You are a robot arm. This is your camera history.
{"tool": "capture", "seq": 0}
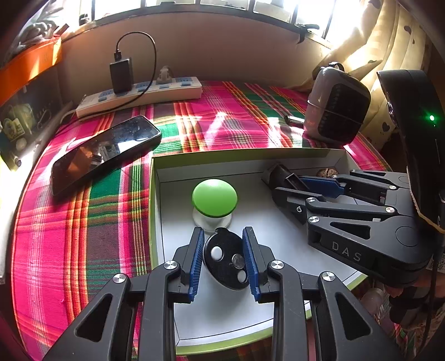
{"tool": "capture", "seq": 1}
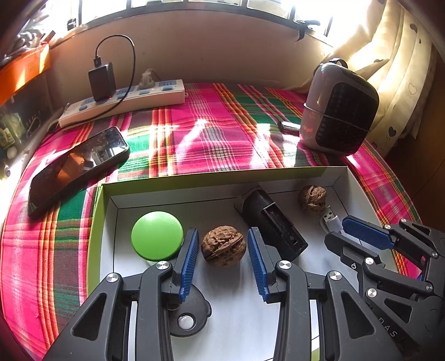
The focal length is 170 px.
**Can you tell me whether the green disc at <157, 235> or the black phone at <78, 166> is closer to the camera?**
the green disc

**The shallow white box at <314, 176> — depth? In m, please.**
approximately 0.156 m

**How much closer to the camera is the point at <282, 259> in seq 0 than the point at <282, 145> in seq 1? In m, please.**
0.086 m

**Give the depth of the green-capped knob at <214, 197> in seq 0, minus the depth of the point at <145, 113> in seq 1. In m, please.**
-0.113 m

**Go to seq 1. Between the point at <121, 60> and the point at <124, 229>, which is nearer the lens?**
the point at <124, 229>

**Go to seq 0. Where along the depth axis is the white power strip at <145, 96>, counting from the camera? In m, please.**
approximately 0.254 m

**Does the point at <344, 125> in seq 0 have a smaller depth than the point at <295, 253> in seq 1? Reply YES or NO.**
NO

